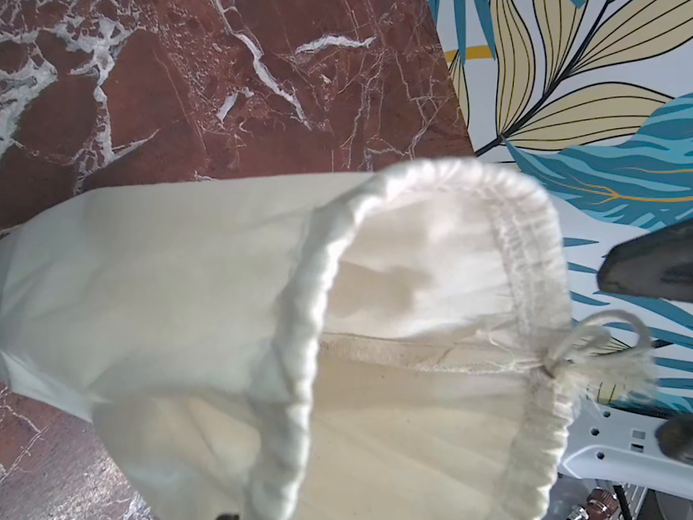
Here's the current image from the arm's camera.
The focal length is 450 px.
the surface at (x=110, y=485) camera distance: 31.9 cm.
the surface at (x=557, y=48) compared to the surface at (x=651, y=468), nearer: The surface at (x=651, y=468).
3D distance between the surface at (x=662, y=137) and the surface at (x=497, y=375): 59.5 cm.
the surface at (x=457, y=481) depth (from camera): 15.6 cm.
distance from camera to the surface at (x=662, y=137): 63.5 cm.
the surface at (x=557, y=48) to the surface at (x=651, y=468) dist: 46.1 cm.
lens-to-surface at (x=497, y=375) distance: 15.6 cm.
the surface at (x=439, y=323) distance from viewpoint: 15.0 cm.
